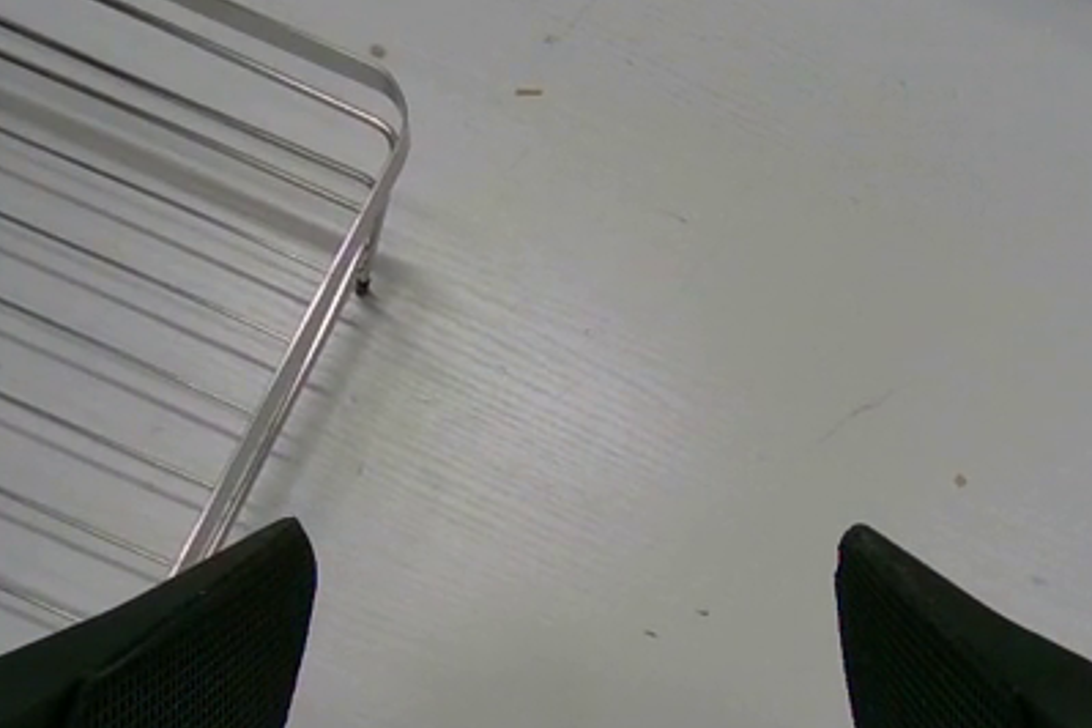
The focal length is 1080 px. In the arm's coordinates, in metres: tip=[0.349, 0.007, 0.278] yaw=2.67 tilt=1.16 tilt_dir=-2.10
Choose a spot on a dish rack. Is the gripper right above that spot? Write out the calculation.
Dish rack: pixel (45, 291)
Going straight down, the gripper lands at: (515, 658)
Gap right in the image ≈ -0.186 m
Gap up in the image ≈ 0.136 m
Image right, in the arm's axes = (cos(yaw), sin(yaw)) = (cos(2.67), sin(2.67)) = (-0.891, 0.454)
Image up, in the arm's axes = (-sin(yaw), cos(yaw)) = (-0.454, -0.891)
Move = gap right · image right + gap up · image up = -0.186 · (-0.891, 0.454) + 0.136 · (-0.454, -0.891) = (0.104, -0.206) m
Target = tip + move = (0.349, 0.007) + (0.104, -0.206) = (0.453, -0.199) m
Length of the move = √(0.104² + (-0.206)²) = 0.231 m
Lined up (within 0.02 m)? 0.231 ≥ 0.02, so no
